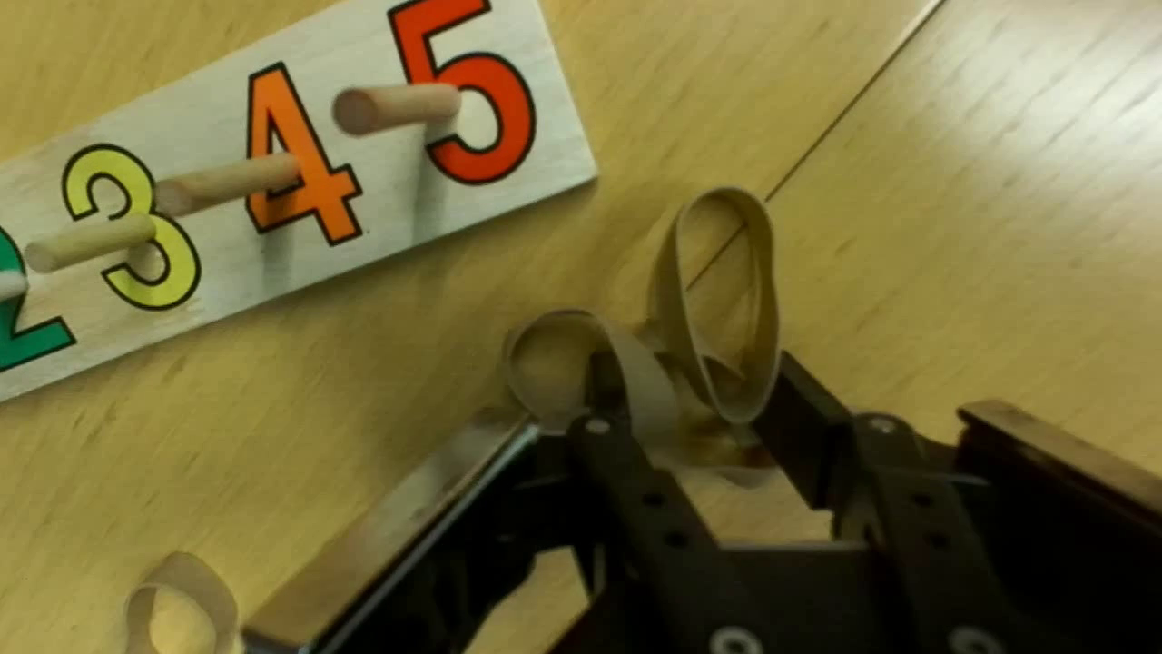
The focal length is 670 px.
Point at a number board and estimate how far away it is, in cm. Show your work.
Pixel: (397, 187)
Edges: (216, 62), (301, 287)
Apparent size = √((301 − 216)² + (287 − 62)²) = 241 px
Real size ≈ 5.3 cm
Depth = focal length × real size ÷ apparent size = 670 × 5.3 ÷ 241 = 14.7 cm
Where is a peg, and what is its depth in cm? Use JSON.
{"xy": [373, 110], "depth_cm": 10.8}
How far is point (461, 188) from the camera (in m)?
0.154
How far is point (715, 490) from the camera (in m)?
0.182
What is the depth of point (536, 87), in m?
0.146
